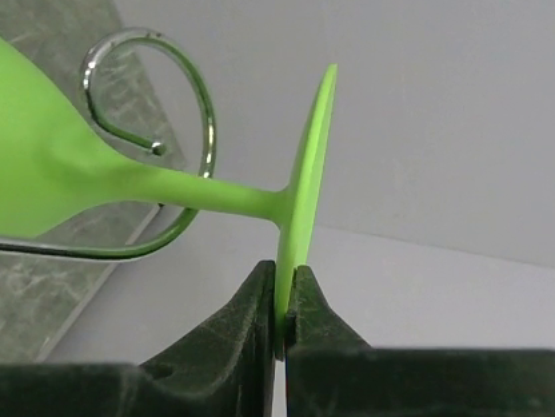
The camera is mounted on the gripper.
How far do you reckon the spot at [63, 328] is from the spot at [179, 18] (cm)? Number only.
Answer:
33.7
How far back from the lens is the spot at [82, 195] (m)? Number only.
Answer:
0.150
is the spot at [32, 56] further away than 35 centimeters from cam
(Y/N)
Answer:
Y
